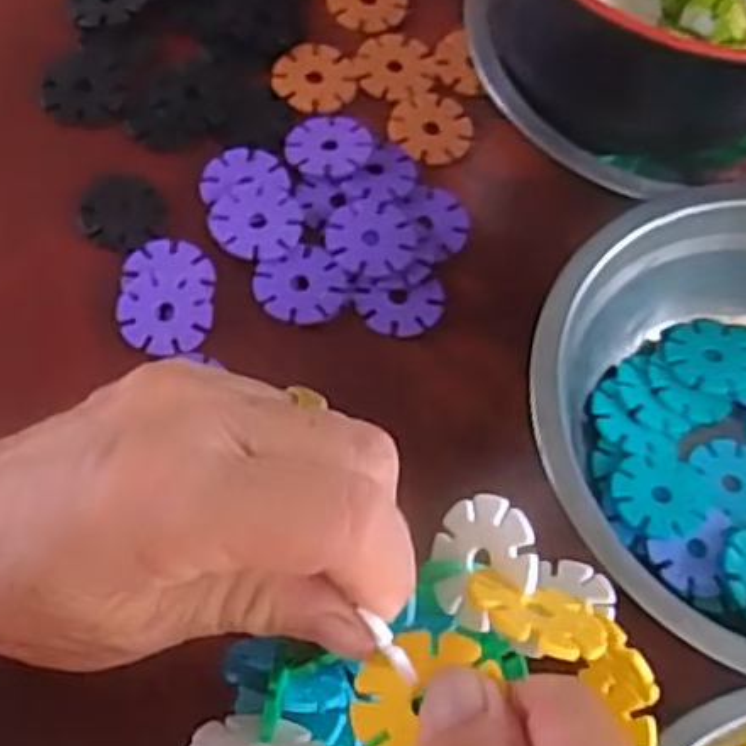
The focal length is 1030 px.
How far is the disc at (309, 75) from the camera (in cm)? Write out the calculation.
Edges: (270, 79), (357, 79)
Actual size ≈ 3.4 cm
Size in pixels = 357 - 270 = 87 px
Distance from the camera = focal length * actual size / size in pixels = 1030 * 3.4 / 87 = 40.3 cm
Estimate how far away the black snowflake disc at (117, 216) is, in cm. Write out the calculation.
Edges: (77, 214), (169, 214)
Actual size ≈ 3.3 cm
Size in pixels = 169 - 77 = 92 px
Distance from the camera = focal length * actual size / size in pixels = 1030 * 3.3 / 92 = 36.9 cm
